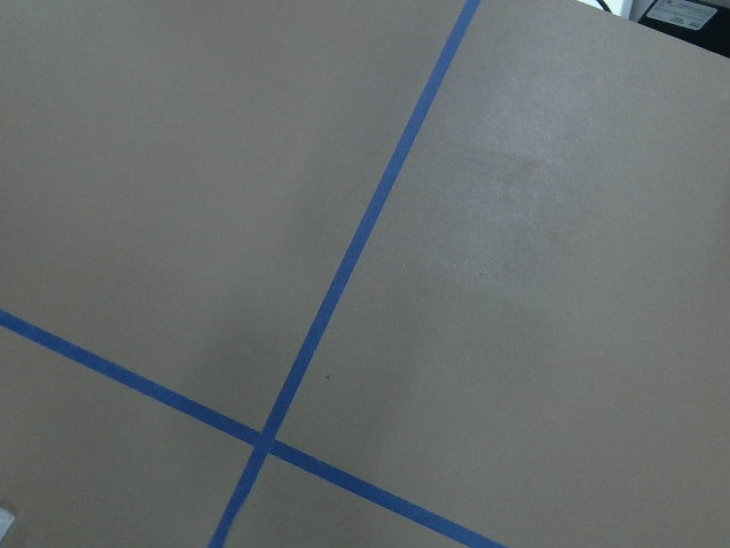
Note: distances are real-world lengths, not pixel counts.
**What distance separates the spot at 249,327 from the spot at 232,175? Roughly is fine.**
That's roughly 11 cm.

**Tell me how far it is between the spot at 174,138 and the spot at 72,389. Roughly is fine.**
Roughly 19 cm in a straight line.

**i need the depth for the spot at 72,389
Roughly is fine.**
Looks like 37 cm.

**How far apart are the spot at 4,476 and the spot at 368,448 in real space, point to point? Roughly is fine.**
Around 25 cm, point to point.

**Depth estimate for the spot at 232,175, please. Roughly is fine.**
About 39 cm from the camera.

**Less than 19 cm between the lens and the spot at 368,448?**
no

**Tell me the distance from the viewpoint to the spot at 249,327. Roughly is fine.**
Approximately 37 cm.

